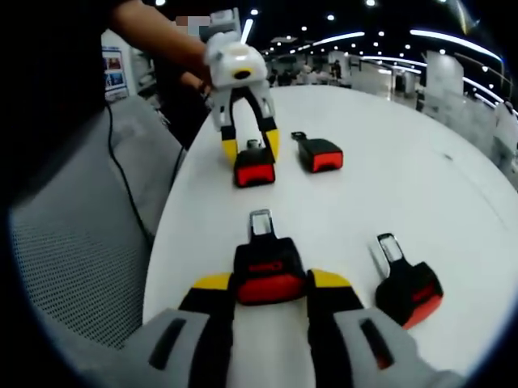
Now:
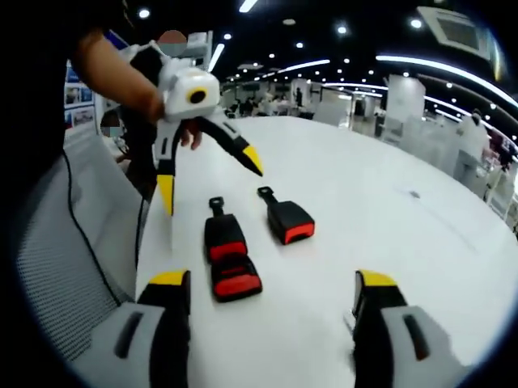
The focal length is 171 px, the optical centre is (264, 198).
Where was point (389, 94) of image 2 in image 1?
[428, 71]
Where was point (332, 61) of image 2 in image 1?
[366, 34]
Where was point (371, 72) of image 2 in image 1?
[407, 46]
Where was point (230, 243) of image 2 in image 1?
[258, 166]
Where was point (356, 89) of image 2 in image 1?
[395, 63]
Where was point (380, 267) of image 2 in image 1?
[410, 206]
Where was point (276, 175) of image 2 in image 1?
[310, 125]
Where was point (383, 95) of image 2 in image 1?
[422, 72]
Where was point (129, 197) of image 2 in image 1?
[169, 145]
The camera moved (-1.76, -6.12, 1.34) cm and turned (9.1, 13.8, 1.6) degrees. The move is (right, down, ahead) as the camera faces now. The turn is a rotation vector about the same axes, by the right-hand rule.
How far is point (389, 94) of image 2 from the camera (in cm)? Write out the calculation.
Match in image 1: (428, 71)
Lens distortion: too large to triangulate
Depth ≈ 318.7 cm
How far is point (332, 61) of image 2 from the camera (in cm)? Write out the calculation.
Match in image 1: (366, 34)
Lens distortion: too large to triangulate
Depth ≈ 385.6 cm
